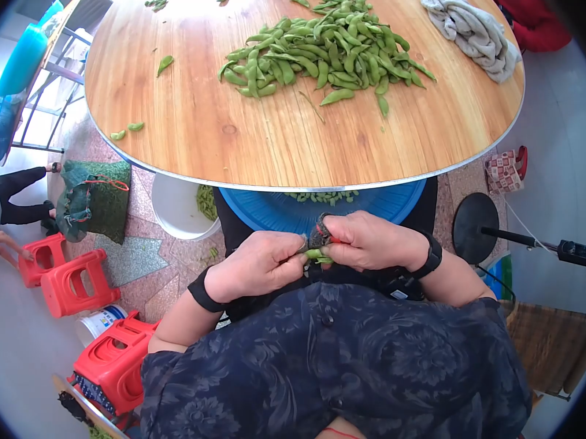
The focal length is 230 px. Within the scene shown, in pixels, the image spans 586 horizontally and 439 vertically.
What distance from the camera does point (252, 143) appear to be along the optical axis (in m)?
0.258

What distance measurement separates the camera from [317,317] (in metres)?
0.204

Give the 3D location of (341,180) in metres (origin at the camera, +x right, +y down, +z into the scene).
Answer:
(0.057, -0.045, 0.253)

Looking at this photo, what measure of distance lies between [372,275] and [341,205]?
23.6 centimetres

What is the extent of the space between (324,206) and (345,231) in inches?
10.80

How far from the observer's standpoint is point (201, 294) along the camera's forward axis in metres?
0.254

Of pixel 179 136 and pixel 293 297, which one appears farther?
pixel 179 136

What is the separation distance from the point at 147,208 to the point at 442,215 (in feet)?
5.203

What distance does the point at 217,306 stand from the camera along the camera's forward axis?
0.857 feet

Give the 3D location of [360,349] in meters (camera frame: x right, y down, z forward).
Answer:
(0.062, 0.116, 0.172)

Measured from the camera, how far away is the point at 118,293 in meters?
1.166

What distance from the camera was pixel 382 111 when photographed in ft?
0.778

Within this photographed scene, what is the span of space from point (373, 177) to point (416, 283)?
0.522ft

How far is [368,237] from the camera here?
0.235 meters

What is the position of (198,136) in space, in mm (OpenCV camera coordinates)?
(-124, -111, 263)

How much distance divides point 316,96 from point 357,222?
0.160 m

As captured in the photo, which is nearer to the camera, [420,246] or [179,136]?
[420,246]

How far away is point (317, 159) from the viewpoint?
0.832ft

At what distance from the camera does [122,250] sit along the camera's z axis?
112.6 cm

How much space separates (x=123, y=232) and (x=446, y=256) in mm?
1541
